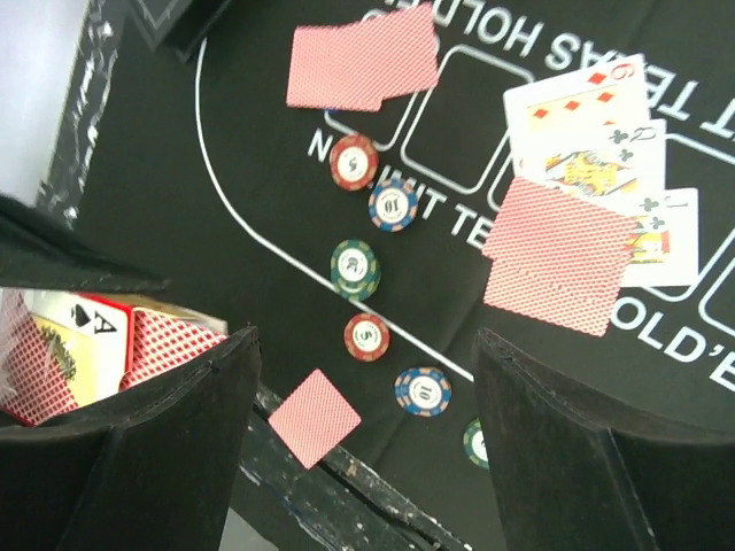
What's the z-distance of the spot at pixel 199,162 from the camera?
0.448 m
Taking 1.2 m as the threshold, is the spot at pixel 17,188 beyond it from the camera?
nope
Need the closer of the spot at pixel 261,165 and the spot at pixel 53,33 to the camera.
the spot at pixel 261,165
distance camera the spot at pixel 24,49
0.503 m
For this image, determine the depth of the spot at pixel 718,132.
0.277 m
